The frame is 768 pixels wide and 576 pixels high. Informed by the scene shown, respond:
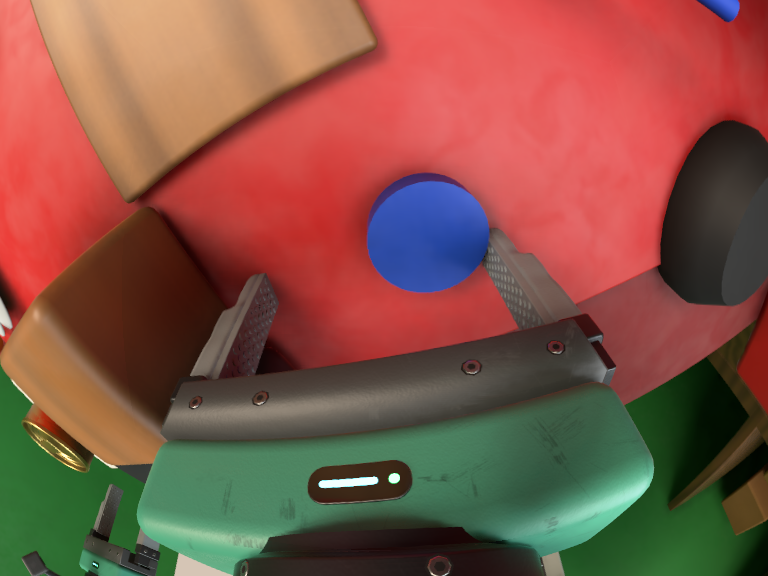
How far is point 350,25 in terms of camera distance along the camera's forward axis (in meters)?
0.095

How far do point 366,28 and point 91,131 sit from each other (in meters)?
0.136

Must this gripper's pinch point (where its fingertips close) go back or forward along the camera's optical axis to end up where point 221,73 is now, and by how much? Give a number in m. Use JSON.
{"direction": "back", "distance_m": 0.063}

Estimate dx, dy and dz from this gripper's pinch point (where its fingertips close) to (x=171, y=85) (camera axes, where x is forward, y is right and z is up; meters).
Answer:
(-0.064, -0.083, 0.073)

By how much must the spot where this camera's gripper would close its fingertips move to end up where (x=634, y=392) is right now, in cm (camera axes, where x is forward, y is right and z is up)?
(11.3, 27.5, -12.3)

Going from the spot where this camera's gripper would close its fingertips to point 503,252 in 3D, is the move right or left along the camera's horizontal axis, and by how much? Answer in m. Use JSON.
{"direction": "right", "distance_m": 0.055}

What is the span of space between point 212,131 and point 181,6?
0.193 ft

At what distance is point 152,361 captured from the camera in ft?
0.349

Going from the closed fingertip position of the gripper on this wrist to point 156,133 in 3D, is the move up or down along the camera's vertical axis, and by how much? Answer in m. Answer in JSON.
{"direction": "up", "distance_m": 0.057}

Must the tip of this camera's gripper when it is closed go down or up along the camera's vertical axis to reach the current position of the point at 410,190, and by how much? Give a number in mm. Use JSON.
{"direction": "up", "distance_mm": 29}

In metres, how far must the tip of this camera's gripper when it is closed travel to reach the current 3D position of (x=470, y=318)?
0.065

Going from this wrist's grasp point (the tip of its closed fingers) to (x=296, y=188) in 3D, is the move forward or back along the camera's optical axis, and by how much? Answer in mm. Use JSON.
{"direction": "back", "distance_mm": 25}

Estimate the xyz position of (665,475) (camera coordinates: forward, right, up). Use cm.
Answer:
(94.6, 126.2, -84.1)

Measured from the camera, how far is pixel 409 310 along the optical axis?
0.181 m

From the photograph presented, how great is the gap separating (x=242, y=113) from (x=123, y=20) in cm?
7.9

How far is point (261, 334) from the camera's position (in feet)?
0.474

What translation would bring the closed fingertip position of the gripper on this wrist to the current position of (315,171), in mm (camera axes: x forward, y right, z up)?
(-28, -25, 40)

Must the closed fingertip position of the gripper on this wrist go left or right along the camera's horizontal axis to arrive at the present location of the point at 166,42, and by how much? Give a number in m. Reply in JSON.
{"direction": "left", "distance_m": 0.084}

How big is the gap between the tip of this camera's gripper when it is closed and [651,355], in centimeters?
28.3

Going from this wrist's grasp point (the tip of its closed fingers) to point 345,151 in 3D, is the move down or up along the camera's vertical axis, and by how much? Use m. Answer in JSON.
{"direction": "up", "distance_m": 0.047}
